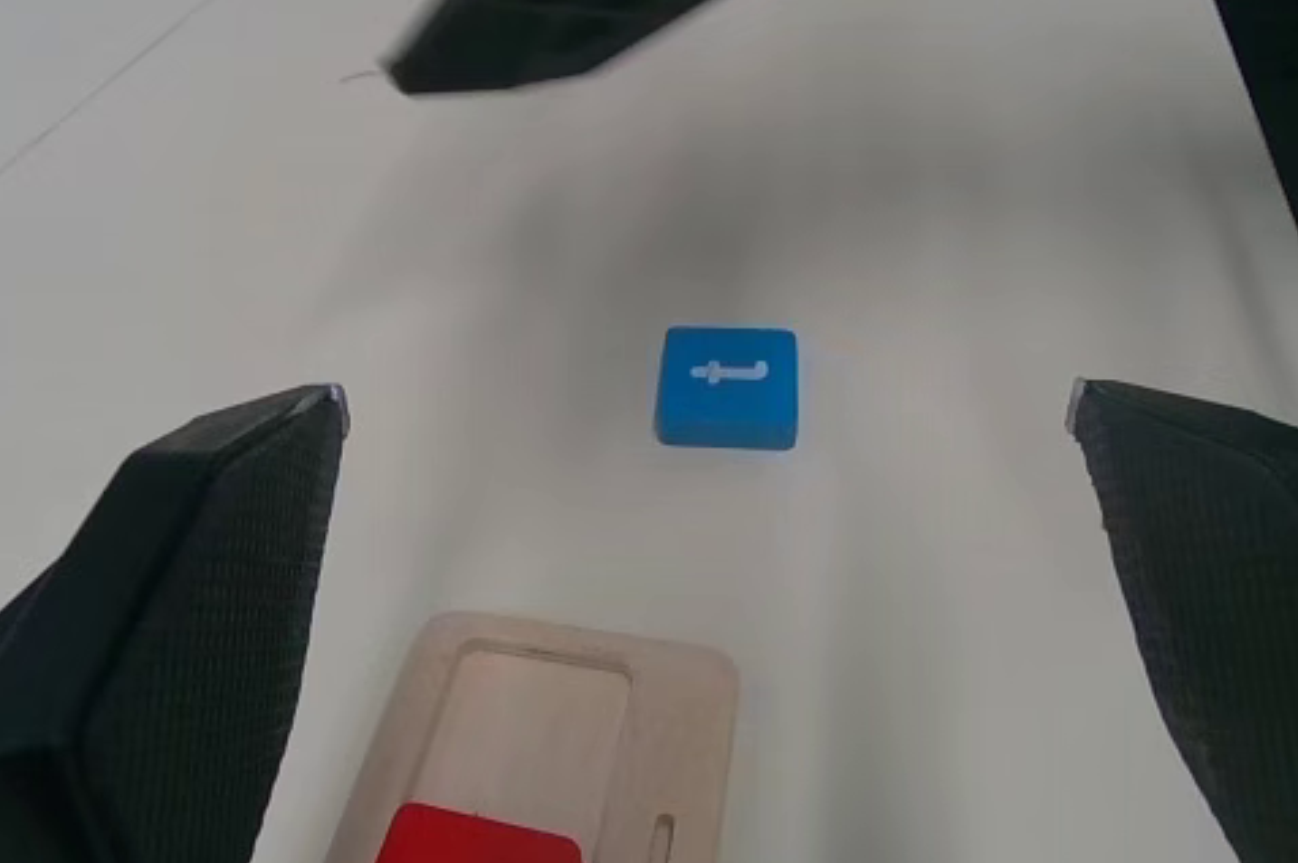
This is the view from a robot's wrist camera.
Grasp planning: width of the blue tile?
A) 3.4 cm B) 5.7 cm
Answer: A
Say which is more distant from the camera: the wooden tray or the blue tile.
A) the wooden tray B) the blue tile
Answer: B
